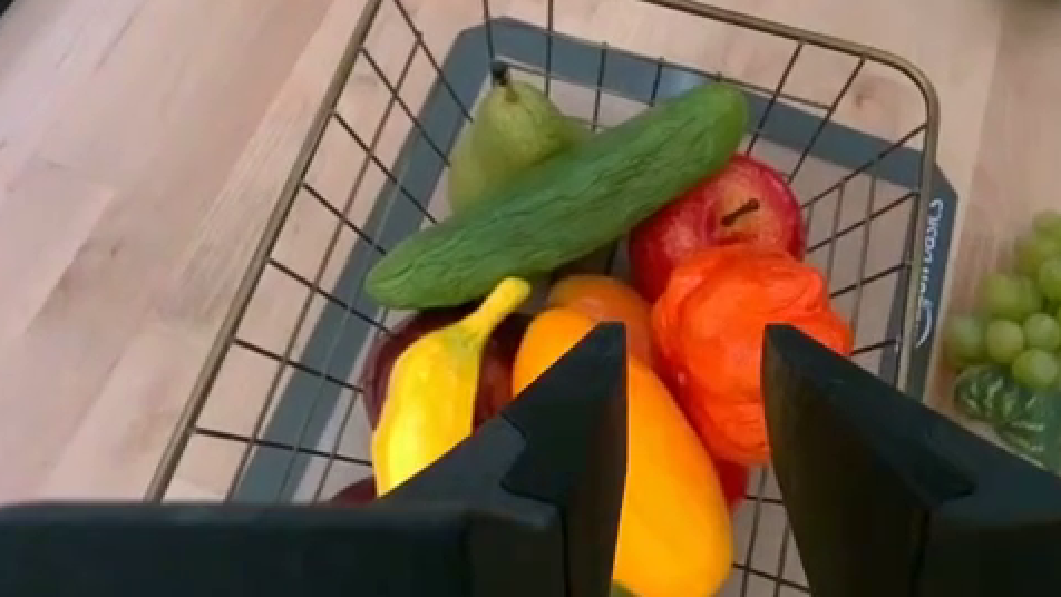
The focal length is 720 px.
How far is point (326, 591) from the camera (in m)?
0.04
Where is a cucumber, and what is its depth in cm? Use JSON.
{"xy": [573, 201], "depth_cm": 27.7}
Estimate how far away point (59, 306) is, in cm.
34.2
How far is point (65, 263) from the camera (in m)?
0.35
